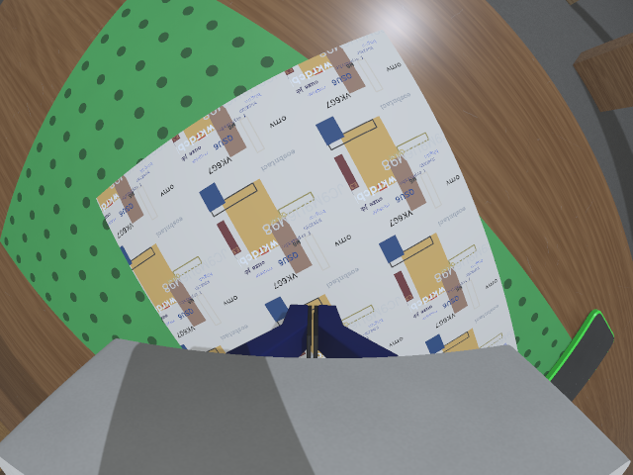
1. How far from the camera would you say pixel x=323, y=235 is?
16.8 cm
2. does the phone near x=582, y=355 exceed 14 cm in distance from the camera
(Y/N)
Y
3. Work out how far pixel x=194, y=340 is from the camera's viewpoint.
17.7 cm
